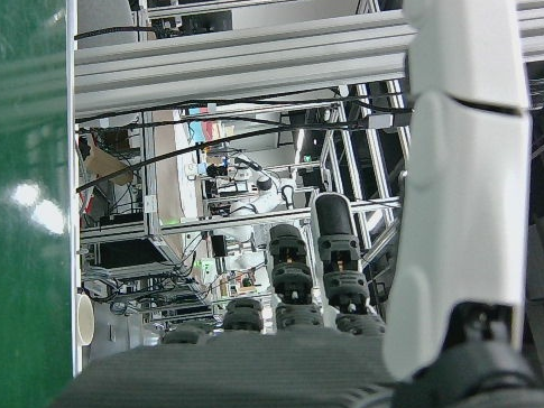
(1) Report the depth value at pixel (10, 326). Measure in cm. Round it.
Solution: 22 cm
(2) From where the camera stands, is pixel (123, 396) or pixel (19, 276) closer?
Solution: pixel (123, 396)
(3) How far from the camera would you say pixel (481, 350) is? Measure in cm. Round it.
Solution: 7 cm
